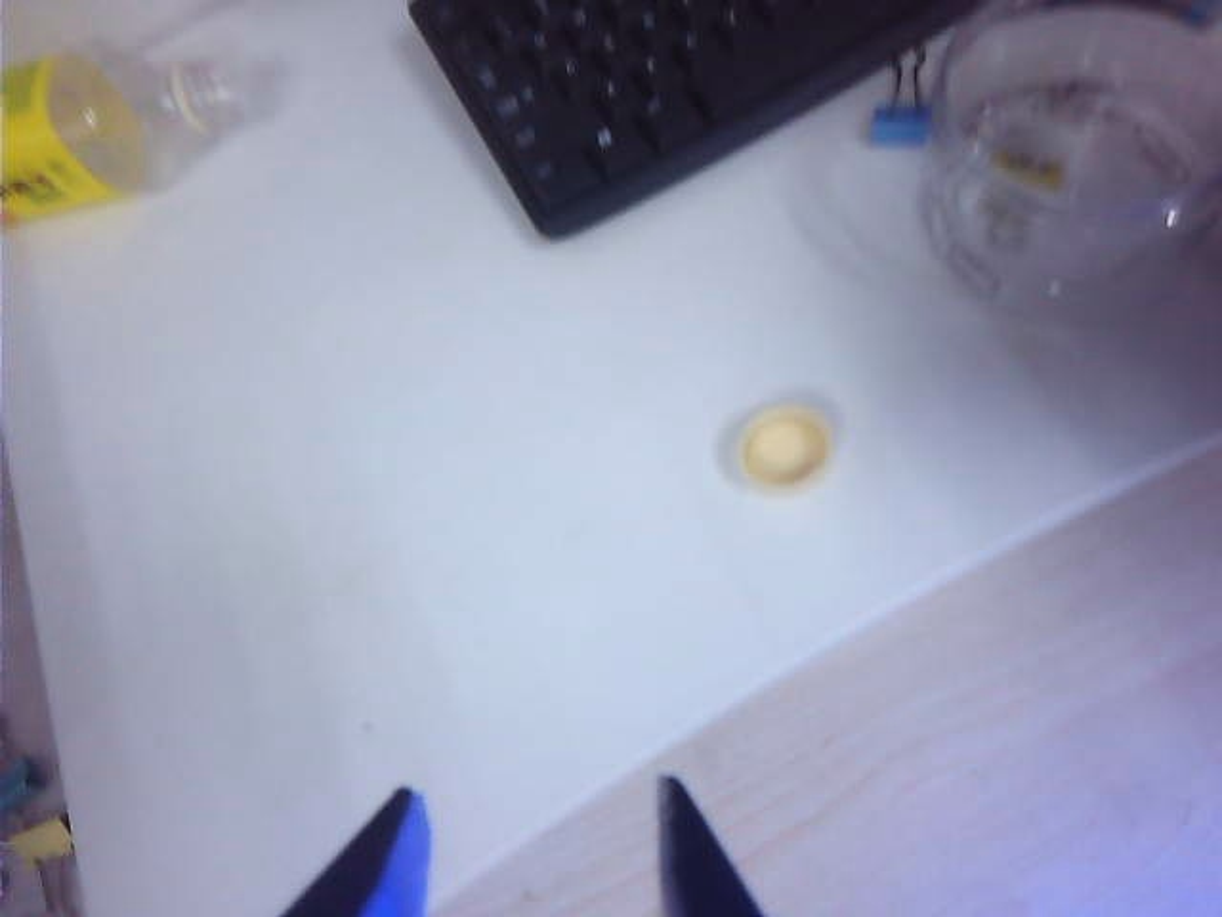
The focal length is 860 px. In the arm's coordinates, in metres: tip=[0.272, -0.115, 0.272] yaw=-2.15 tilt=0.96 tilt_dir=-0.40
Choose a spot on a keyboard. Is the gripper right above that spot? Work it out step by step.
Keyboard: pixel (600, 100)
Spot straight below the gripper: (763, 853)
Gap right in the image ≈ -0.045 m
Gap up in the image ≈ 0.283 m
Image right, in the arm's axes = (cos(yaw), sin(yaw)) = (cos(-2.15), sin(-2.15)) = (-0.547, -0.837)
Image up, in the arm's axes = (-sin(yaw), cos(yaw)) = (0.837, -0.547)
Move = gap right × image right + gap up × image up = -0.045 × (-0.547, -0.837) + 0.283 × (0.837, -0.547) = (0.261, -0.117) m
New position = tip + move = (0.272, -0.115) + (0.261, -0.117) = (0.533, -0.232) m
Distance to move = √(0.261² + (-0.117)²) = 0.286 m
Lined up (within 0.02 m)? 0.286 ≥ 0.02, so no
